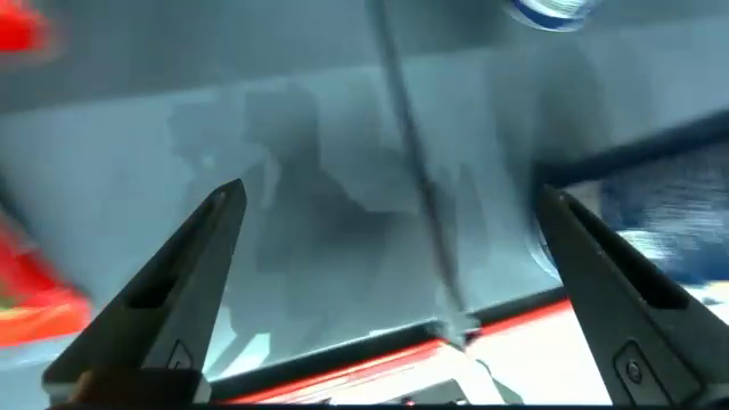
Depth of the spot at pixel 363,117 from the viewer?
A) 104.5 cm
B) 59.6 cm
C) 33.9 cm
D) 19.3 cm
Answer:
D
How far back from the lens is the spot at pixel 392,208?
A) 18.7 cm
B) 10.6 cm
Answer:
A
What distance is the spot at pixel 453,306 from the camera at?
A) 50.9 cm
B) 84.8 cm
C) 30.5 cm
D) 18.3 cm
Answer:
D
Which of the spot at pixel 557,116 or the spot at pixel 362,312 is the shorter distance from the camera?
A) the spot at pixel 557,116
B) the spot at pixel 362,312
Answer:
B
how far between the spot at pixel 557,116 and the spot at pixel 392,208
A) 18.2 cm
B) 11.2 cm
Answer:
B
Say the depth of the spot at pixel 257,385.
A) 42.7 cm
B) 26.4 cm
C) 16.3 cm
D) 10.0 cm
Answer:
C
Q: distance between the spot at pixel 257,385 and the spot at pixel 362,312?
A) 5.5 cm
B) 10.5 cm
Answer:
A
Distance between the spot at pixel 453,306 and the spot at pixel 363,117 please
A) 10.5 cm
B) 17.7 cm
Answer:
A
